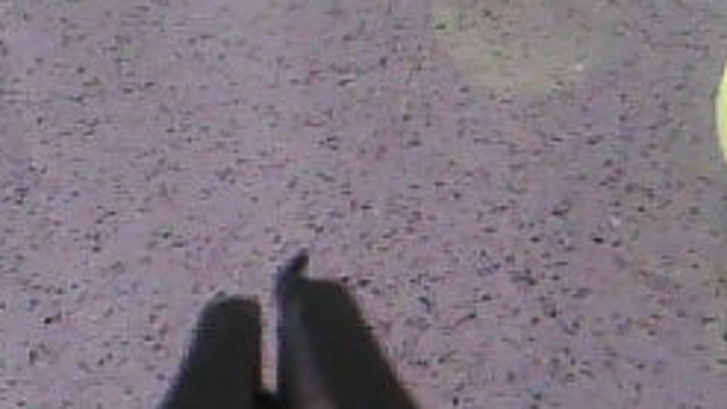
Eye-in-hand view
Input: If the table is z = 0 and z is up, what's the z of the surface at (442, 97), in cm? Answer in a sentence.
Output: It's 0.0cm up.
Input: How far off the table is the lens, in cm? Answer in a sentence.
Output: It's 24.1cm up.
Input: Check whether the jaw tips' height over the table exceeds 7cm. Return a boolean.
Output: true
